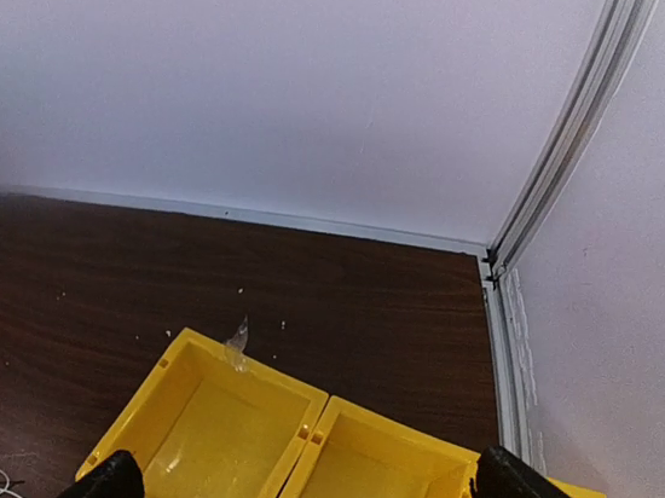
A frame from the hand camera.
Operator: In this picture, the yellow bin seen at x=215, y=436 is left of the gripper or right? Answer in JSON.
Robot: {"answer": "left"}
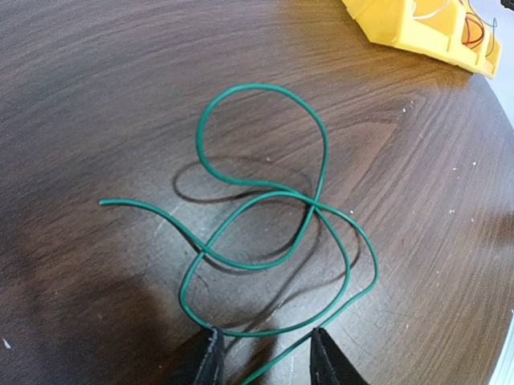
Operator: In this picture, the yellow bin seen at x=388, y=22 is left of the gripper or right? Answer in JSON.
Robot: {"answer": "right"}
